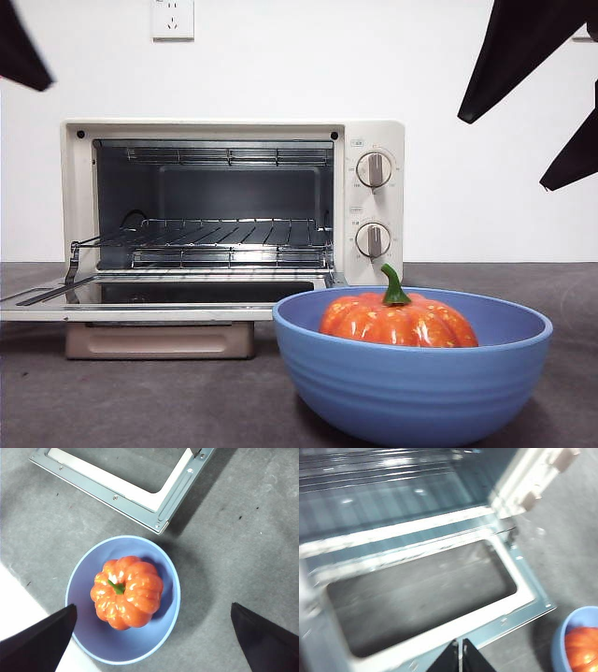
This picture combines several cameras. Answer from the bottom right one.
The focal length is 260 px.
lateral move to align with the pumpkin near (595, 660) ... 15.9 centimeters right.
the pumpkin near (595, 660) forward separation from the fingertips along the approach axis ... 16.0 centimeters.
